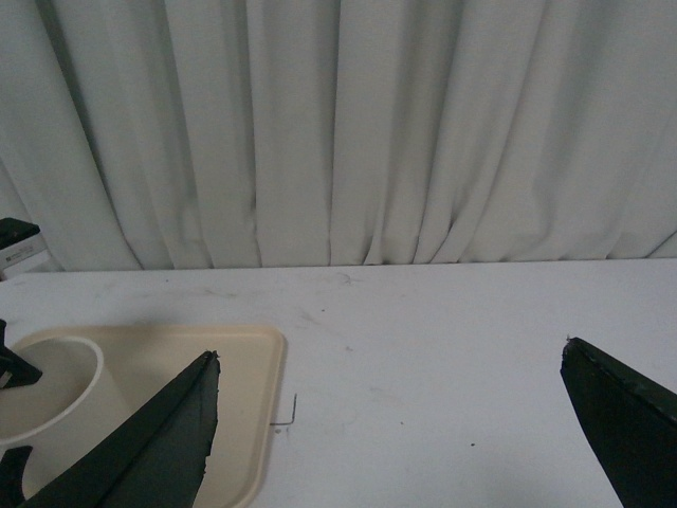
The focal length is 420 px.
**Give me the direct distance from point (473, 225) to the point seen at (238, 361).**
35.9 cm

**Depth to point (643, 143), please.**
52.1 cm

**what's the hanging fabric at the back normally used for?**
a curtain is normally used to block light or screen off an area.

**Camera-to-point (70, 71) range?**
47.2 cm

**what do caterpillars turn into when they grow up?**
they turn into butterflies or moths.

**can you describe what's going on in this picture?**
a white tabletop stands in front of a pleated, light-coloured curtain. on the left there's a shallow tray with a pale round container on it, partly out of frame. dark gripper fingers poke in from the left and right edges.

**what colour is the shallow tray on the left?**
beige or cream

